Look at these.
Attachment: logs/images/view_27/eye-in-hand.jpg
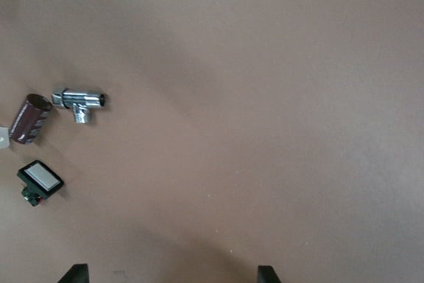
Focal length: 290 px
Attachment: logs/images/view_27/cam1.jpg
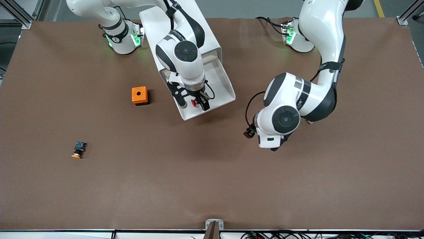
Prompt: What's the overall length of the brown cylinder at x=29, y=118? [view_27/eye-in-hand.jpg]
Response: Around 6.7 cm, longest side.

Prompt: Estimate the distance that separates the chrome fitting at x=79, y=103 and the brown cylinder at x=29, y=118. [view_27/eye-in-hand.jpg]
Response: Approximately 6.9 cm.

